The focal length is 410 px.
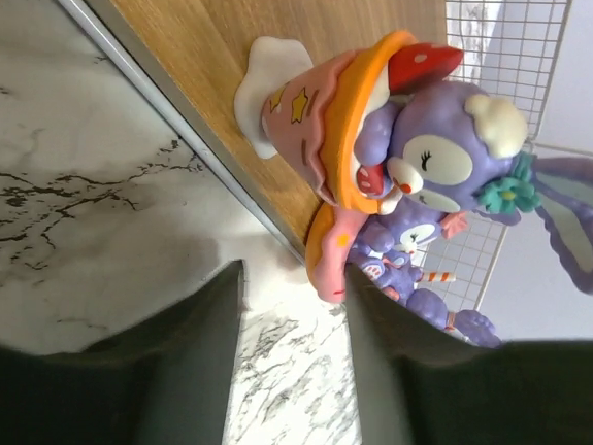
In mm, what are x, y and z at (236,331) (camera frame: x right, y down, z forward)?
(-20, 36, 135)

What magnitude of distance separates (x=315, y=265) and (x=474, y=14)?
29.8cm

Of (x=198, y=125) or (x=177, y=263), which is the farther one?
(x=177, y=263)

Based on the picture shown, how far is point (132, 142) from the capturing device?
111mm

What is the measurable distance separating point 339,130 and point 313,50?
0.218 ft

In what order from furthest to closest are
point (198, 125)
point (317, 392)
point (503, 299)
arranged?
point (503, 299) → point (317, 392) → point (198, 125)

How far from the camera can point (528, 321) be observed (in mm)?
461

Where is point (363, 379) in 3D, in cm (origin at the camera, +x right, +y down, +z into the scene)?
(1.7, 4.0, 10.1)

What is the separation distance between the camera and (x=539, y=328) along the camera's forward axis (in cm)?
45.4

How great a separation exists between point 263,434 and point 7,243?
0.192 m

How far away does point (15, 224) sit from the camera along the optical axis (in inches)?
3.63

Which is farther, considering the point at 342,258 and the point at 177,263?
the point at 342,258

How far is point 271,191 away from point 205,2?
2.64 inches

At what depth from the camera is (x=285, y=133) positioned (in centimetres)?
11.2

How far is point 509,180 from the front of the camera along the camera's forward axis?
0.090 meters

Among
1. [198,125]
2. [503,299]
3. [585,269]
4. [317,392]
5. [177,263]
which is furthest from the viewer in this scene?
[503,299]

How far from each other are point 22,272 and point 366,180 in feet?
0.282

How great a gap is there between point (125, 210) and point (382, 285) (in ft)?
0.522

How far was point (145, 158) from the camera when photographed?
4.55 inches

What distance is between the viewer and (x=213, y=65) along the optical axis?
0.360 feet

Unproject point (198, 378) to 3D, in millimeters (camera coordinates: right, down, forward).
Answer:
(-22, 35, 91)

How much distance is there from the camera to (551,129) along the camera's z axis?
45.6 cm

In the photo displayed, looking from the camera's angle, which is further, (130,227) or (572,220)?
(130,227)
